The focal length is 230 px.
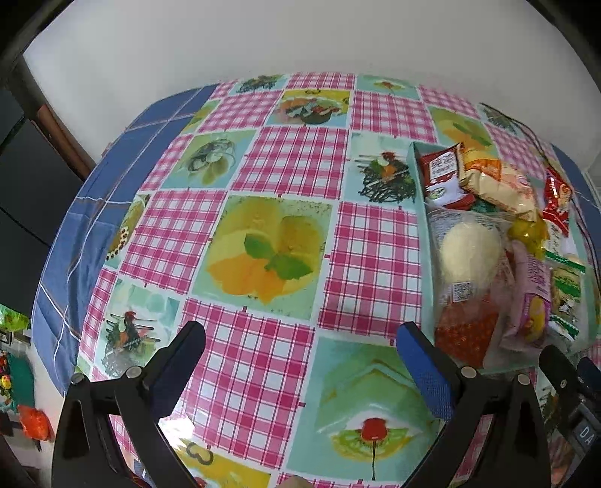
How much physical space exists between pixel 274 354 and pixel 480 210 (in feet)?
0.741

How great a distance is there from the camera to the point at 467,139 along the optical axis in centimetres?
23.9

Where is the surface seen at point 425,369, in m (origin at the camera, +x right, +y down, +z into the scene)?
(0.050, 0.045, 0.075)

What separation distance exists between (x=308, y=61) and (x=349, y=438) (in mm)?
571

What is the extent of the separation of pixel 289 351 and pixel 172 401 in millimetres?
109

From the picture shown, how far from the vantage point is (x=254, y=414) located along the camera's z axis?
144mm

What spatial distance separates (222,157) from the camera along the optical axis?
274 millimetres

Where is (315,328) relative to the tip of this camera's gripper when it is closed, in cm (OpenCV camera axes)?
(1.3, 1.9, 4.2)

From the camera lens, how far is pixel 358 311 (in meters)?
0.174

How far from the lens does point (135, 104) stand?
493mm

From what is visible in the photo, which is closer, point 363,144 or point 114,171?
point 363,144

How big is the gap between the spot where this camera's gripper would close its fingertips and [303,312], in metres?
0.049

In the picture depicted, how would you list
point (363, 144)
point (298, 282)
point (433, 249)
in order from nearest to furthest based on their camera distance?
1. point (433, 249)
2. point (298, 282)
3. point (363, 144)

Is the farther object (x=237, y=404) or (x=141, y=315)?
(x=141, y=315)

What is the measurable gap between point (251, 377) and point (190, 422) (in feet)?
0.245

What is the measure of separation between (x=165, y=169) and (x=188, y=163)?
0.044m

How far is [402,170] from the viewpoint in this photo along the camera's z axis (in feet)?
0.754

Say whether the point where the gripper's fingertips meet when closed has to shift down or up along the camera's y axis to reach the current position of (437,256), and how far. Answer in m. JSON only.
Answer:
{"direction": "up", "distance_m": 0.036}

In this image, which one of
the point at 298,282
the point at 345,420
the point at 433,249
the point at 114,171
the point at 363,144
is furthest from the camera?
the point at 114,171

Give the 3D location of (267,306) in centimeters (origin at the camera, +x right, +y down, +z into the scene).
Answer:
(-2.6, 3.9, 18.5)

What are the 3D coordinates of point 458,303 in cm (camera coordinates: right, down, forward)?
(11.3, 3.2, 13.4)

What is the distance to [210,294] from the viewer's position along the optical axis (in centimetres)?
19.5

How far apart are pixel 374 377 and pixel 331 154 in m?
0.232

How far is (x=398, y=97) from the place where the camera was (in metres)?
0.291

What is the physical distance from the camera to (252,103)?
325 mm

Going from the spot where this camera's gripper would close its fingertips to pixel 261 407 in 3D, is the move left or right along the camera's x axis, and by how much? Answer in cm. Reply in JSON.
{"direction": "left", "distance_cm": 2.8}

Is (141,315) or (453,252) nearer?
(453,252)
